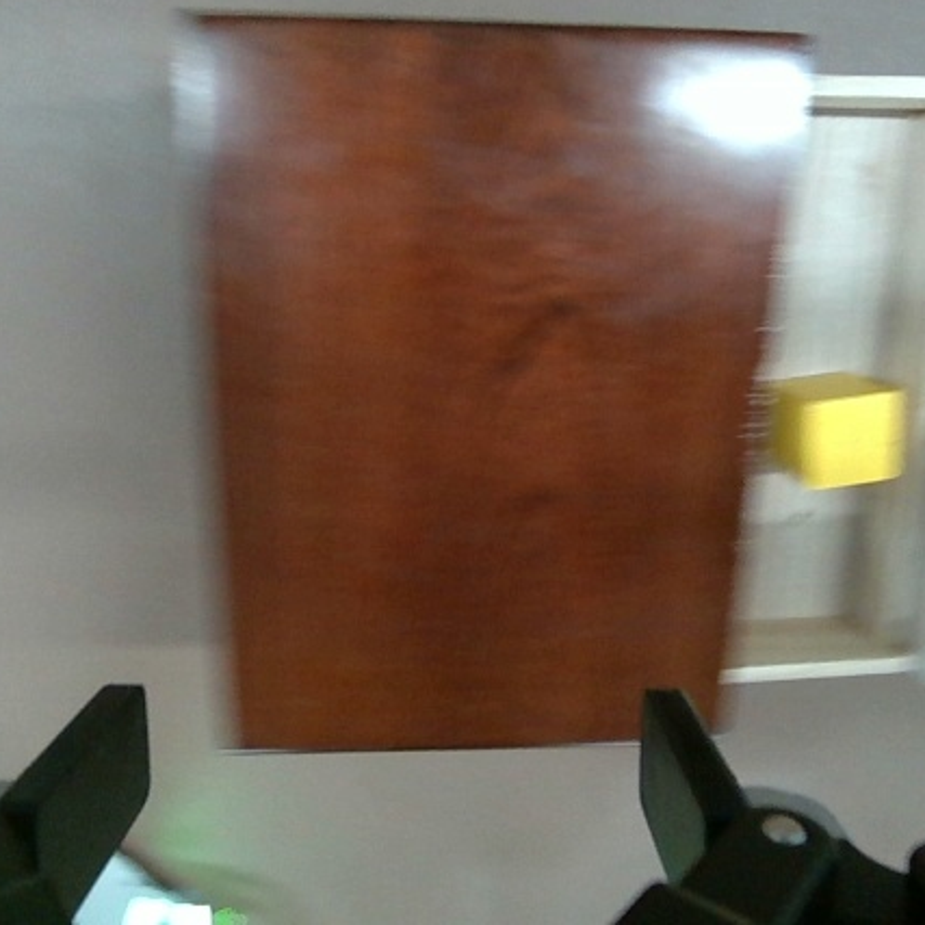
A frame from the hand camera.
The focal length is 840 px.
Lining up the fingers on the yellow block @ (837,421) means moving them 0.21 m to the right and 0.03 m up.
Ignoring sideways offset, the yellow block @ (837,421) is ahead of the fingertips along the approach axis by 0.28 m.
